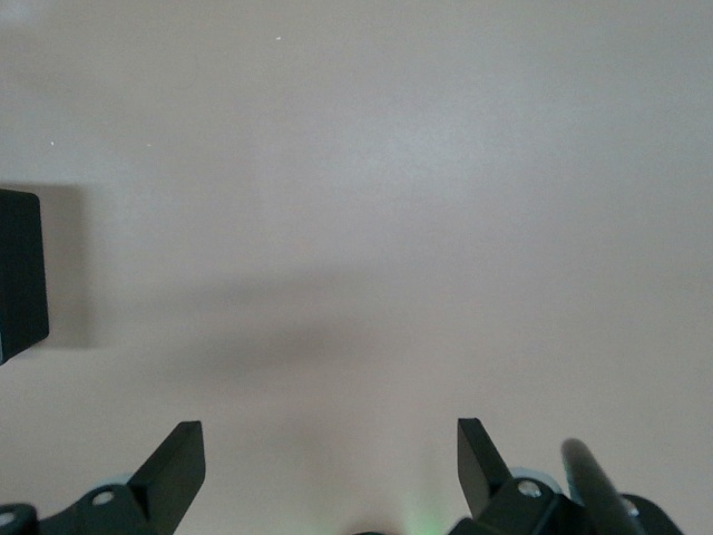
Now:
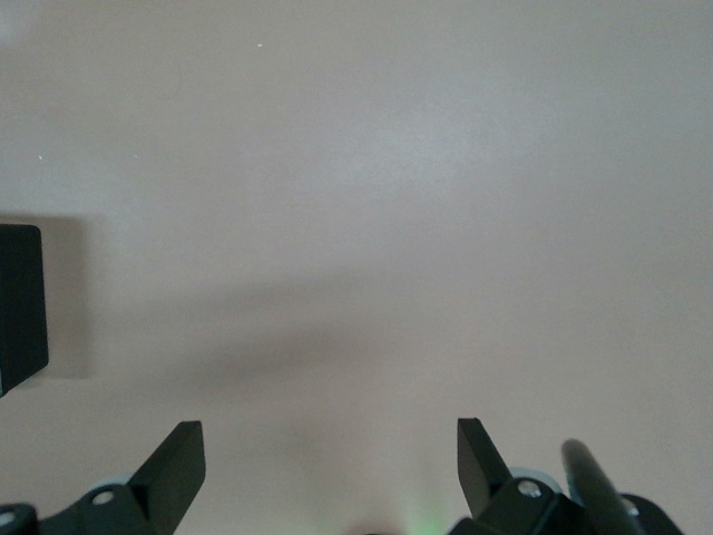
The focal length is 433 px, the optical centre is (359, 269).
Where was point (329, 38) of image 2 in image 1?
[348, 34]
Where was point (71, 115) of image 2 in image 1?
[85, 100]
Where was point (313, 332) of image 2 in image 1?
[320, 328]
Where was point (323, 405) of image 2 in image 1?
[327, 401]
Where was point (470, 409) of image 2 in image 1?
[472, 409]
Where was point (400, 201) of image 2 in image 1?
[413, 200]
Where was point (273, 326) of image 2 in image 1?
[280, 320]
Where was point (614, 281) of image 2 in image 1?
[621, 288]
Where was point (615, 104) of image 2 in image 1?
[630, 112]
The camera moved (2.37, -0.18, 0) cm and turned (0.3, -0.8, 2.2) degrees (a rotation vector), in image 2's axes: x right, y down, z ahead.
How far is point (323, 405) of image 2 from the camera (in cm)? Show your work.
In image 1: (327, 401)
Lens distortion: small
Without the rotation = (327, 401) rotated by (-0.3, 0.8, -2.2) degrees = (338, 404)
Disparity in x = 338 − 323 = 15 px
Pixels from centre = 338 − 359 = -21 px
Depth = (focal length × move right − pixels from centre × move ahead) / disparity = (433 × 2.37 − (-21) × 0) / 15 = (1026.21 − 0) / 15 = 1026.21 / 15 = 68.4 cm
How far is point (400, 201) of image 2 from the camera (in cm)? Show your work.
In image 1: (413, 200)
Lens distortion: small
Without the rotation = (413, 200) rotated by (-0.3, 0.8, -2.2) degrees = (416, 200)
Disparity in x = 416 − 400 = 16 px
Pixels from centre = 416 − 359 = 57 px
Depth = (focal length × move right − pixels from centre × move ahead) / disparity = (433 × 2.37 − 57 × 0) / 16 = (1026.21 − 0) / 16 = 1026.21 / 16 = 64.1 cm
